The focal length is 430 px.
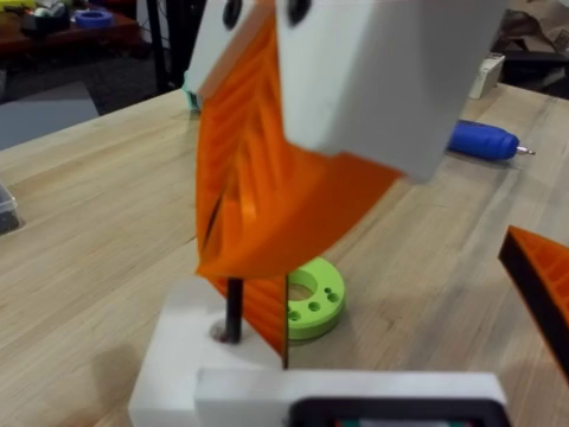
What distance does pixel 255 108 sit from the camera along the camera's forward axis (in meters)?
0.09

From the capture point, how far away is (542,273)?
12.1cm

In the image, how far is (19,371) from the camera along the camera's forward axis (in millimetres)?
317

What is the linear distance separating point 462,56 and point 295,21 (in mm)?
26

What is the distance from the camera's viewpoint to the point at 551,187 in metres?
0.55

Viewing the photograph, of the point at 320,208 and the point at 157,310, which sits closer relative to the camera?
the point at 320,208

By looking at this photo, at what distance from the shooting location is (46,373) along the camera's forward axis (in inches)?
12.45

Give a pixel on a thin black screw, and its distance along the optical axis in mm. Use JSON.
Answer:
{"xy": [234, 311], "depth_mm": 101}

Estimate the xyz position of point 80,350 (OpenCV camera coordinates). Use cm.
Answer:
(-15.5, 10.4, 33.2)

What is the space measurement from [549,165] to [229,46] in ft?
2.06

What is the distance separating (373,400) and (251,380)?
0.02 metres

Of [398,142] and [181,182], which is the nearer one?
[398,142]

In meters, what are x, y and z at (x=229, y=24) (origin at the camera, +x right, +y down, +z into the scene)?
(-0.012, -0.043, 0.099)

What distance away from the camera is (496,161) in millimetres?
592

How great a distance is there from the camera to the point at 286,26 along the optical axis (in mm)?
71

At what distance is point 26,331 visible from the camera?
0.34 metres

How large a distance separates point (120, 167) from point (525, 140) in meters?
0.59

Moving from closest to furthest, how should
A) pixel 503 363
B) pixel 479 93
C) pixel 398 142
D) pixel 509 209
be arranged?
pixel 398 142, pixel 503 363, pixel 509 209, pixel 479 93
